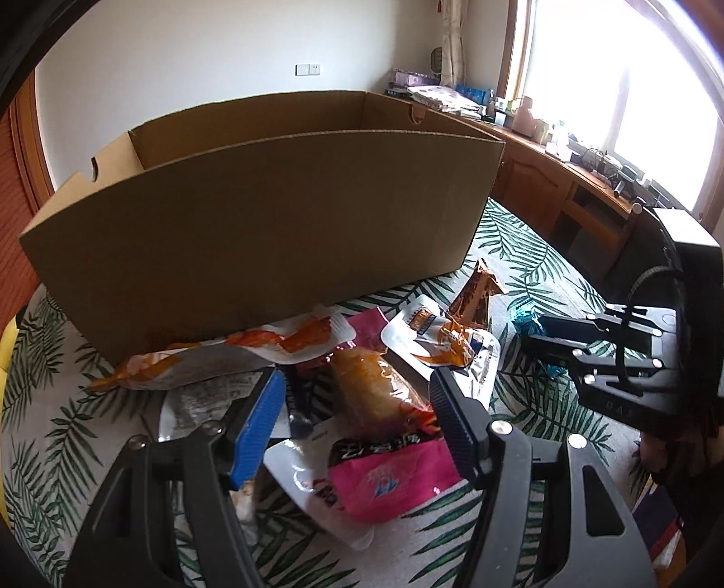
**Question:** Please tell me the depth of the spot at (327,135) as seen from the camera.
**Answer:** Roughly 10.4 centimetres.

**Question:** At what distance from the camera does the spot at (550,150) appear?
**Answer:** 88.2 centimetres, roughly.

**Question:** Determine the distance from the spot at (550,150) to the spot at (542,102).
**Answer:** Just about 63.2 centimetres.

